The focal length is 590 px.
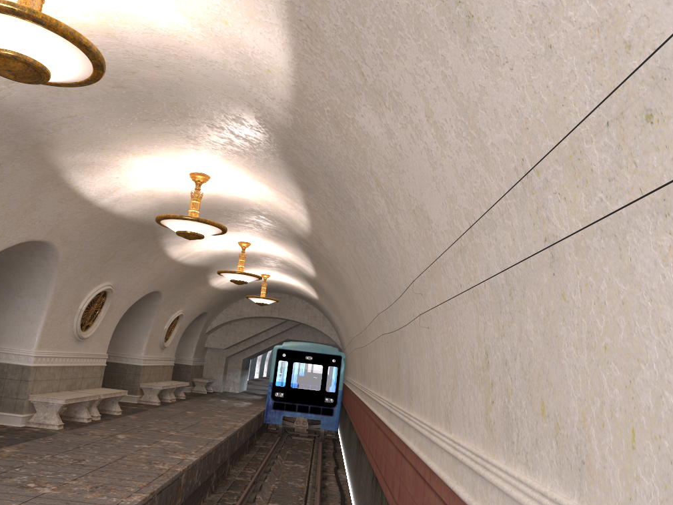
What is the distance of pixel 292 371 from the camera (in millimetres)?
17235

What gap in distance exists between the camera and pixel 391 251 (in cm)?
486

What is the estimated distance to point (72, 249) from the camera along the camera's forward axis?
31.2ft

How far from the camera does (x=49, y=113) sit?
6167mm

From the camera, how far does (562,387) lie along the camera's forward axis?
1.80 m

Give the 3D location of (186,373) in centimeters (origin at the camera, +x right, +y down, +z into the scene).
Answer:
(-546, 440, 2153)

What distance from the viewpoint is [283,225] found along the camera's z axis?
10.2 metres

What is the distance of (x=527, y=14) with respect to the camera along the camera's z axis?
158 centimetres

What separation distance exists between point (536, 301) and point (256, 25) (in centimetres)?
280

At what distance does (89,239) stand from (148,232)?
1406 mm

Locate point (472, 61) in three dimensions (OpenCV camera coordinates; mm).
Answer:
(462, -647, 2006)

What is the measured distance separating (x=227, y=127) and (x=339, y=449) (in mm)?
14363

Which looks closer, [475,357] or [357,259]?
[475,357]

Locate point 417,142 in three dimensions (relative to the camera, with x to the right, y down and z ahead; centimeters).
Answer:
(41, -55, 296)

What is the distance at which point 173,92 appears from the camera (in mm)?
5841

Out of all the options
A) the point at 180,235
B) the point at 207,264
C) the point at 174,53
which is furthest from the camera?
the point at 207,264

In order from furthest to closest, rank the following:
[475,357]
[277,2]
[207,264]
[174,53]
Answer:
[207,264] → [174,53] → [277,2] → [475,357]

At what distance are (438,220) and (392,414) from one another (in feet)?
11.4

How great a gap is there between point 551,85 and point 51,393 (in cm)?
1081

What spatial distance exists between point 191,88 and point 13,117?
1.94m

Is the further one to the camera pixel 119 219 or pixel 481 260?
pixel 119 219

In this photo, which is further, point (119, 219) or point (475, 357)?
point (119, 219)

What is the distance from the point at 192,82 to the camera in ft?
18.0
